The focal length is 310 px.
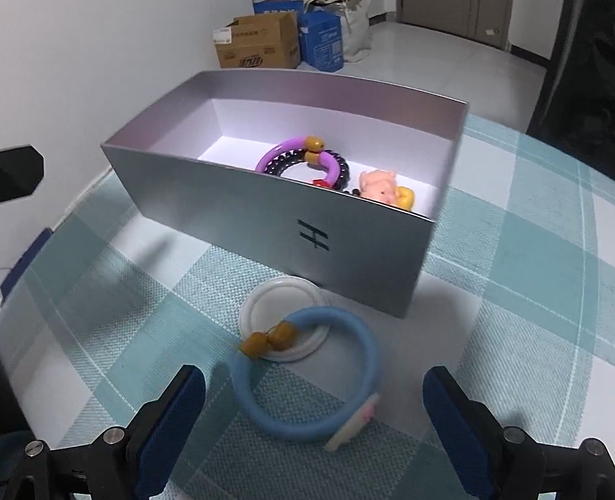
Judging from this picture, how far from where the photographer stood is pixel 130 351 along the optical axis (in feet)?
0.453

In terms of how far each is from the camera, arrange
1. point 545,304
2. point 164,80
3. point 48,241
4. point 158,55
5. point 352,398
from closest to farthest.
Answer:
point 352,398
point 545,304
point 48,241
point 158,55
point 164,80

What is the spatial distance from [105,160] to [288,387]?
107.9 centimetres

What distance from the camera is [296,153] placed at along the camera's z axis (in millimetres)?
204

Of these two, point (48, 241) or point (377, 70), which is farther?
point (377, 70)

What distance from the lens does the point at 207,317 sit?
5.76 inches

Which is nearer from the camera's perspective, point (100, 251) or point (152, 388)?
point (152, 388)

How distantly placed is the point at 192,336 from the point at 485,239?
0.164 meters

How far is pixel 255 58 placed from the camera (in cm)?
96.0

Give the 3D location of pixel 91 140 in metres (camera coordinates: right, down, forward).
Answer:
(-0.694, -0.372, 0.797)

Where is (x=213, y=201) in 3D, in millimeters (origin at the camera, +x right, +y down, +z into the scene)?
(-42, -22, 136)

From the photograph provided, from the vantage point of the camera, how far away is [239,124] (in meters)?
0.226

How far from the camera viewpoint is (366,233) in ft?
0.342

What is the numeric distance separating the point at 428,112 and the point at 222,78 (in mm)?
142

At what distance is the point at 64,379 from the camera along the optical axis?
129mm

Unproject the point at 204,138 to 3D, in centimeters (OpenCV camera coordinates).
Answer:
(-8.0, -8.9, 22.8)

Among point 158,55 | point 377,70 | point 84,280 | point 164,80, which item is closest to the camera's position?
point 84,280

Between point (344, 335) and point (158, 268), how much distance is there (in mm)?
112

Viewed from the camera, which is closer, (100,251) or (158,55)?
(100,251)

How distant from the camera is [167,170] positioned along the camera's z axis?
0.134 m

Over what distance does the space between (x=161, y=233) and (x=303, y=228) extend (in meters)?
0.113

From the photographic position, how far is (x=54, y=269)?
7.10 inches

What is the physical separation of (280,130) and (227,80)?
0.055 m
